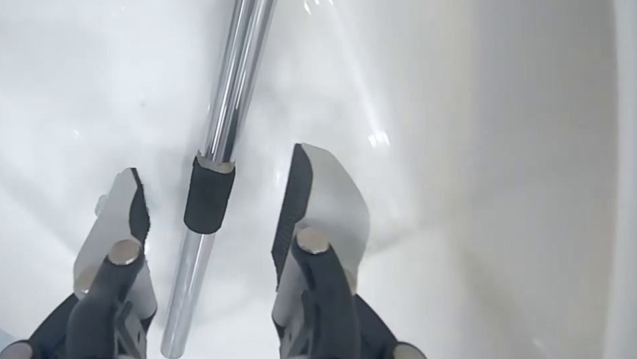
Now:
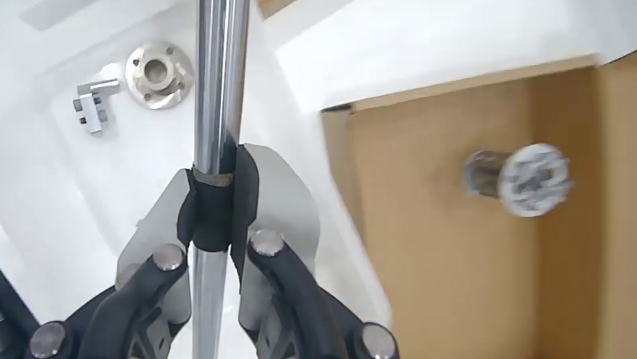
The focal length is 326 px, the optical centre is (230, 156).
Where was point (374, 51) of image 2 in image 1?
out of view
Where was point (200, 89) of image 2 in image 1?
moved
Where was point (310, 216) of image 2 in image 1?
moved
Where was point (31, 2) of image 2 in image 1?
out of view
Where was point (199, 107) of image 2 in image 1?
moved
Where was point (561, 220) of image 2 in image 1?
out of view
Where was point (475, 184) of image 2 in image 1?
out of view
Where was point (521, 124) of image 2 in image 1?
out of view
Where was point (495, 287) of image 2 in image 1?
out of view
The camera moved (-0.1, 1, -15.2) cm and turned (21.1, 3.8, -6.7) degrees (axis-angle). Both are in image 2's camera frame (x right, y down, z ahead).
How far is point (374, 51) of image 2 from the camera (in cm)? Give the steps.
Match in image 1: out of view, so can't triangulate
Depth by eye ~ 28.7 cm
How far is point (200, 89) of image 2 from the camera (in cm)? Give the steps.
Match in image 1: it moved, so can't triangulate
Depth by eye ~ 10.8 cm
